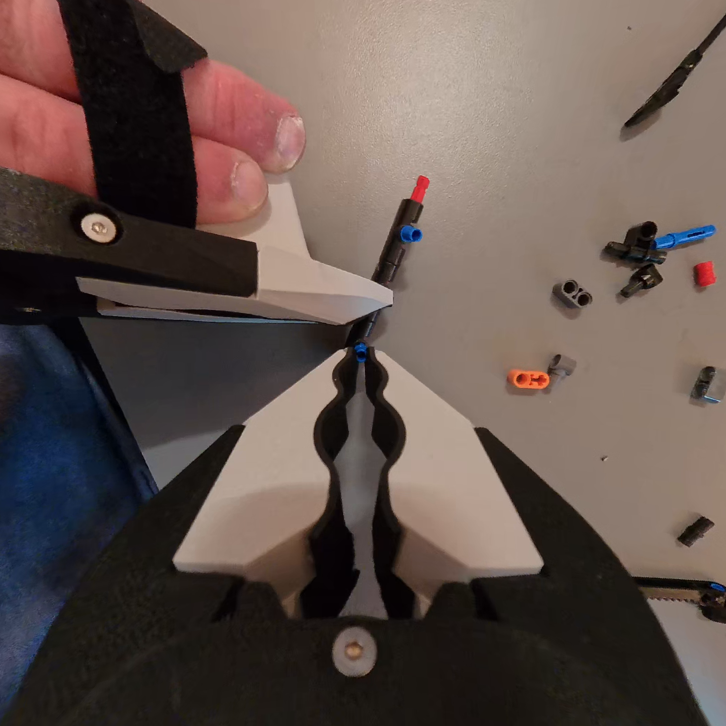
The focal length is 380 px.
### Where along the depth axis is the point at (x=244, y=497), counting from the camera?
2.9 in.

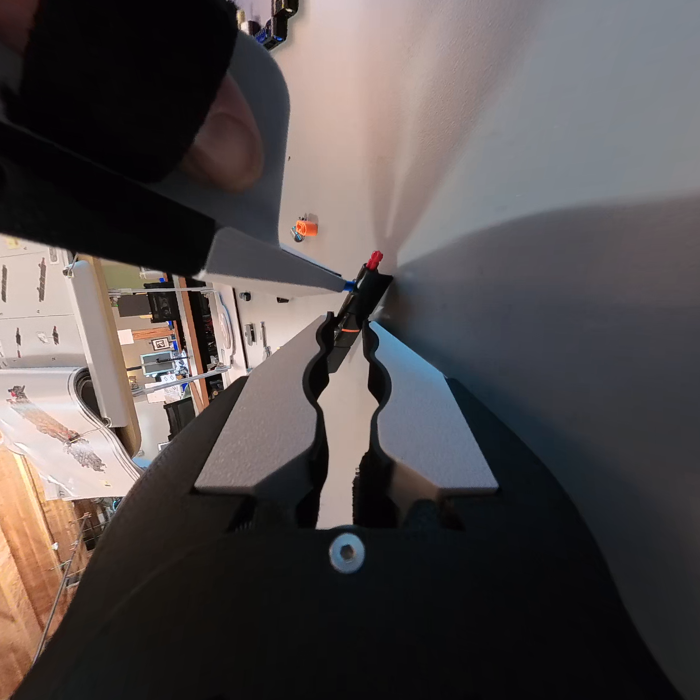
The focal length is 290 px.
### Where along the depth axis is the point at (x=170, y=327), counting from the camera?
145.5 in.

